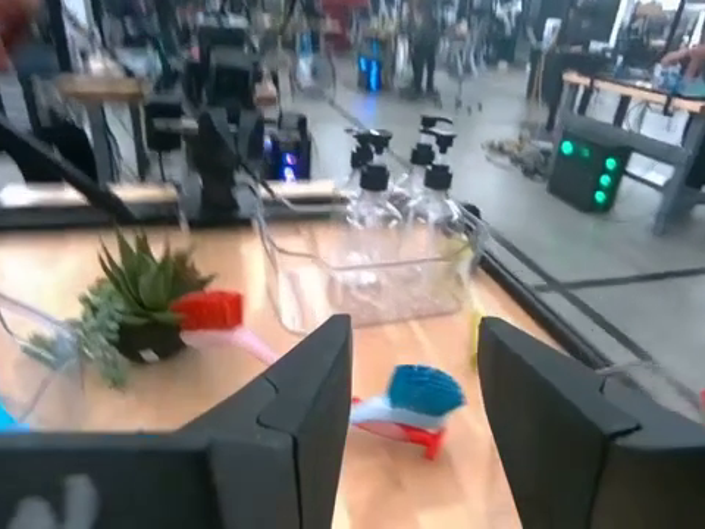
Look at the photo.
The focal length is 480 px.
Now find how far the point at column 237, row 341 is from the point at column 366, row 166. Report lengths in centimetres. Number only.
22
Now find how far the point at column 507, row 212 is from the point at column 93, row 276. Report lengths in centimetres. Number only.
306
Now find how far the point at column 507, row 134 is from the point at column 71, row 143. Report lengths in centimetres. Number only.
397
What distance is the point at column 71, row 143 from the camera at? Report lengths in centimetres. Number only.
220
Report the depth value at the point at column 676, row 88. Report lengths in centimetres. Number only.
283
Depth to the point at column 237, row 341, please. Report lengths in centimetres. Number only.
42
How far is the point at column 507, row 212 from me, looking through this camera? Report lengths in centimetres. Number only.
330
